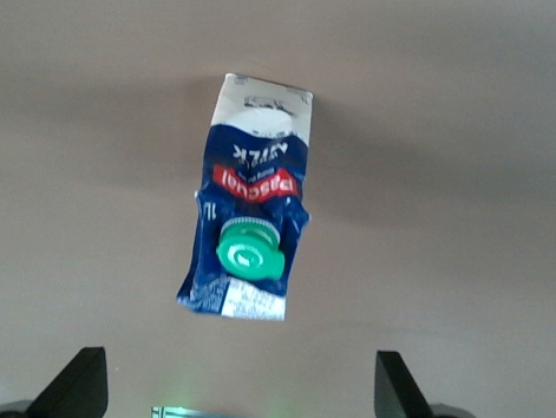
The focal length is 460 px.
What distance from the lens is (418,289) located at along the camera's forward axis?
0.51 meters

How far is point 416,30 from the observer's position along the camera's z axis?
35.3 centimetres

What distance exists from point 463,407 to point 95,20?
0.64 metres

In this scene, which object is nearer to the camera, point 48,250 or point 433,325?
point 48,250

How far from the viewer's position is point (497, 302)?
51.3cm

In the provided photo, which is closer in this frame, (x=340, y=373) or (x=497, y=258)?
(x=497, y=258)

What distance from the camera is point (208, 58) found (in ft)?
1.22

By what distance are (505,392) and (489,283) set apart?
20.3 centimetres

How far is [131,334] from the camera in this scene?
22.42 inches

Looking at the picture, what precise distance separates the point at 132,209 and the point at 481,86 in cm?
34.3

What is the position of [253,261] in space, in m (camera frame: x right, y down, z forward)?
(-0.013, 0.027, 0.235)

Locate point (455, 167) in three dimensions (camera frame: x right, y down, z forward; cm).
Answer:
(16.3, -3.9, 42.0)

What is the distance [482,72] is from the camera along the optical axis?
370mm

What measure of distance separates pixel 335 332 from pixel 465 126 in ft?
0.93

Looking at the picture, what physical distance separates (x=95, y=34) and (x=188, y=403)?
50.2 cm

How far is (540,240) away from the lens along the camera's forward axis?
18.19 inches

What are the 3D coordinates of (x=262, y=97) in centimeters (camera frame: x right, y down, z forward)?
(-1.1, -8.2, 33.4)

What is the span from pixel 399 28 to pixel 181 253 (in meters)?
0.31

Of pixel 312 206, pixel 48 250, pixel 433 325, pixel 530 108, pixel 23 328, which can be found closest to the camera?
pixel 530 108

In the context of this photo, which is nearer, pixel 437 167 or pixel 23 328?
pixel 437 167

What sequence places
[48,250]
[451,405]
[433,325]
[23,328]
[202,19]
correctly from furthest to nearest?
[451,405], [23,328], [433,325], [48,250], [202,19]

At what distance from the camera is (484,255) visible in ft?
1.56

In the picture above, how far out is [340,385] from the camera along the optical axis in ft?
2.00
